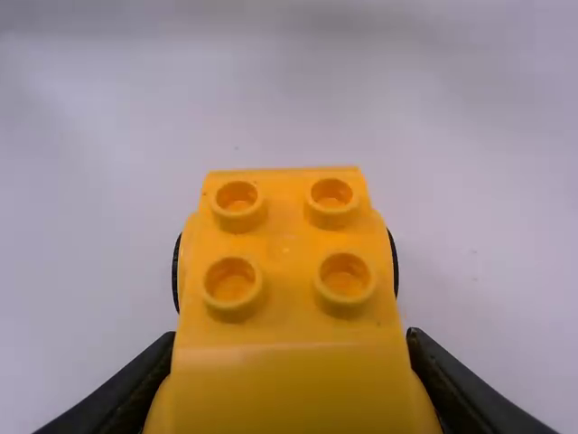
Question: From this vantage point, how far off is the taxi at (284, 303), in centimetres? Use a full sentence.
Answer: The taxi at (284, 303) appears at a camera distance of 6.4 centimetres.

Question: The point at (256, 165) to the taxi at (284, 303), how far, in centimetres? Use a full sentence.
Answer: The 3D distance between the point at (256, 165) and the taxi at (284, 303) comes to 10.6 centimetres.

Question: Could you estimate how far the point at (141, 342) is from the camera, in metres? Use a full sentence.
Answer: The point at (141, 342) appears at a camera distance of 0.109 metres.

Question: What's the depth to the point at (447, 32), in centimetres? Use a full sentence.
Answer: The point at (447, 32) sits 25.0 centimetres from the camera.

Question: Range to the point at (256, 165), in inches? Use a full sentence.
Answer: The point at (256, 165) lies at roughly 6.4 inches from the camera.

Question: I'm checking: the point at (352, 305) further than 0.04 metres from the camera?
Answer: yes

